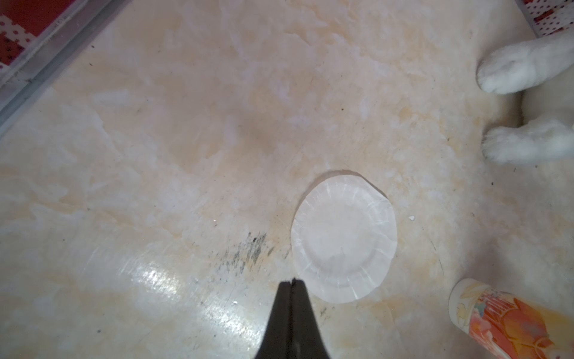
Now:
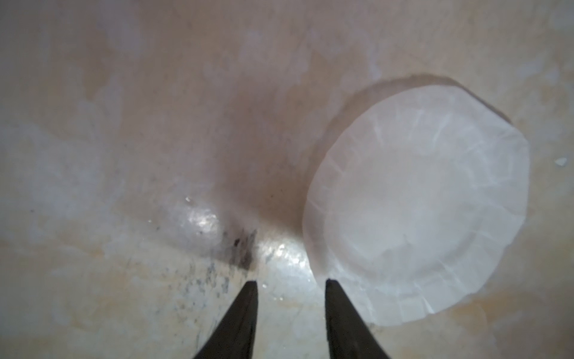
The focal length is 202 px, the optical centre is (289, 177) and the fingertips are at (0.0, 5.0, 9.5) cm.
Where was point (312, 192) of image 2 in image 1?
[297, 216]
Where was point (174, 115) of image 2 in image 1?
[241, 170]
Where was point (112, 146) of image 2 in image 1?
[208, 179]
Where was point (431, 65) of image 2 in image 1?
[350, 167]
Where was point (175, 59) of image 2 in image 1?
[248, 148]
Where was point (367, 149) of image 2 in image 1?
[324, 198]
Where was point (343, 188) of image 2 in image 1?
[312, 215]
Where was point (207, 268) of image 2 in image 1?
[234, 254]
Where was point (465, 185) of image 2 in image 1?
[369, 223]
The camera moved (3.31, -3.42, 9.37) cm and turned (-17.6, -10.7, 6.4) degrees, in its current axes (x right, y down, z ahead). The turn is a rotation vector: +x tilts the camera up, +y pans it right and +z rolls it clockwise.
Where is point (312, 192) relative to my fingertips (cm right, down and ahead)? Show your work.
Match in image 1: (297, 216)
Lens distortion: small
With the camera's turn undone = (297, 216) rotated by (17.6, 10.7, -6.4) degrees = (336, 150)
Shift in y = 150 - 192 = -42 px
Pixels from centre = 150 - 177 = -27 px
Depth = (focal length * move down - pixels from centre * move ahead) / shift = (202 * (-3.42) - (-27) * 9.37) / (-42) = (-690.84 - (-252.99)) / (-42) = -437.85 / (-42) = 10.4 cm
Right of the camera = (x - centre x) * depth / focal length = (312 - 289) * 10.4 / 202 = 1.2 cm
Down from the camera = (y - centre y) * depth / focal length = (192 - 177) * 10.4 / 202 = 0.8 cm
From the fingertips = (right, down, depth) - fingertips = (1.2, 0.8, 10.4) - (0.0, 5.0, 9.5) = (1.2, -4.2, 0.9) cm
If I closed now, would that point be between the fingertips? no
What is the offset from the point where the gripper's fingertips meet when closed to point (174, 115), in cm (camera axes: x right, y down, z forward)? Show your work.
Match in image 1: (241, 170)
Lens distortion: small
With the camera's turn undone = (241, 170) rotated by (17.6, 10.7, -6.4) degrees = (274, 110)
Shift in x = 274 - 174 = 100 px
Pixels from centre = 274 - 289 = -15 px
Depth = (focal length * move right - pixels from centre * move ahead) / shift = (202 * 3.31 - (-15) * 9.37) / 100 = (668.62 - (-140.55)) / 100 = 809.17 / 100 = 8.1 cm
Right of the camera: about -4.6 cm
Down from the camera: about -2.3 cm
From the fingertips = (right, down, depth) - fingertips = (-4.6, -2.3, 8.1) - (0.0, 5.0, 9.5) = (-4.6, -7.3, -1.4) cm
If I closed now, would that point be between the fingertips? no
